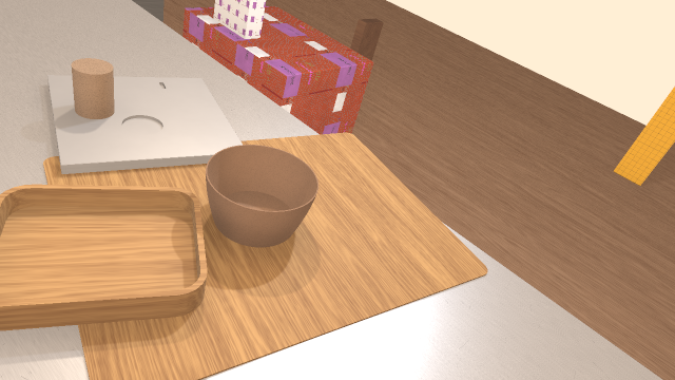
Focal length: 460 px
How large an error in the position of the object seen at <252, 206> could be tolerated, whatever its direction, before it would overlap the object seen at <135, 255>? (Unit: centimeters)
1.0 cm

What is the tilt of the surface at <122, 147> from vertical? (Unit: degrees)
90 degrees

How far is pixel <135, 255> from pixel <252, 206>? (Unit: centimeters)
14.7 cm

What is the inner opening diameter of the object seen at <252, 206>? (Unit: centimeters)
11.9 cm

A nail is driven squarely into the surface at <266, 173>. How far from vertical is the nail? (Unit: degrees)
76 degrees

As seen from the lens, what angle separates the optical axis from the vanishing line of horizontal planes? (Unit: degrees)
34 degrees

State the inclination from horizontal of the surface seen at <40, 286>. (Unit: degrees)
0 degrees

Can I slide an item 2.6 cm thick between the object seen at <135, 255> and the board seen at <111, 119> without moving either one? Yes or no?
Yes

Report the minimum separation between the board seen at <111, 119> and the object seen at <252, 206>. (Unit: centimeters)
6.2 cm

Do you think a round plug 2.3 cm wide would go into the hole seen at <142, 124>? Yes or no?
Yes

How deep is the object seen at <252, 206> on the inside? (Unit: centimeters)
5.9 cm

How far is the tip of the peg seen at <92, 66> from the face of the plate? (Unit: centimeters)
6.2 cm

